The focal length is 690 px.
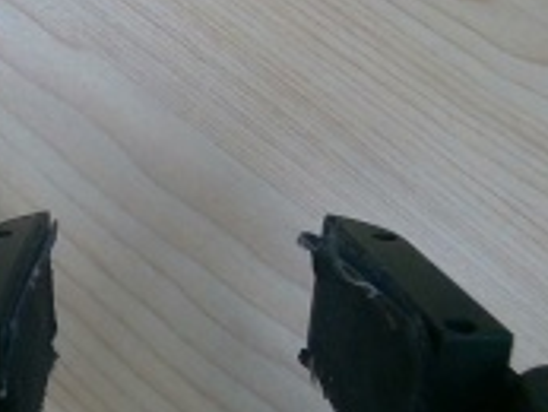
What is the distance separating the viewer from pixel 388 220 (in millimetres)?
207

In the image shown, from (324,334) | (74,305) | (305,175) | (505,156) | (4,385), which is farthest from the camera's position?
(505,156)

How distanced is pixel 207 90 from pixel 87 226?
5.3cm

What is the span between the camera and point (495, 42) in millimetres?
234

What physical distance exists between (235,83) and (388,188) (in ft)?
0.17

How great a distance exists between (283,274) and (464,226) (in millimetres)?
56

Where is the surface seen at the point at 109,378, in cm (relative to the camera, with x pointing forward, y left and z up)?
(17.1, 4.2, -4.4)

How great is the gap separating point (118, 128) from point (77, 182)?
2.0cm

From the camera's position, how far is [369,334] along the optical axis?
0.09 metres

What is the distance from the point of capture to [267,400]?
7.19 inches

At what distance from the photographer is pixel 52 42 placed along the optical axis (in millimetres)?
190

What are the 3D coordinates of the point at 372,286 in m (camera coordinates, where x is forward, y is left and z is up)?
(0.091, -0.012, -0.010)

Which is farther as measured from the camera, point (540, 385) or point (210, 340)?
point (210, 340)

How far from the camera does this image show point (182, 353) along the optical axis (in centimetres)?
17.9

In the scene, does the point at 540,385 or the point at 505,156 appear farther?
the point at 505,156

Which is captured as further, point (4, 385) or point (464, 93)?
point (464, 93)

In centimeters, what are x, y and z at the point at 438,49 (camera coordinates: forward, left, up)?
(22.7, -4.8, 4.7)

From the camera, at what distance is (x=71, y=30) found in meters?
0.19

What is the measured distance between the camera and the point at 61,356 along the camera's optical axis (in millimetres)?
169

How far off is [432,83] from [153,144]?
8.7cm

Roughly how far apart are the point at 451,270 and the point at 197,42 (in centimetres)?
9.7

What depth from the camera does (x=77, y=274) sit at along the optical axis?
175 millimetres

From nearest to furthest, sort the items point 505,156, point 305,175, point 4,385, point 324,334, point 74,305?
1. point 4,385
2. point 324,334
3. point 74,305
4. point 305,175
5. point 505,156
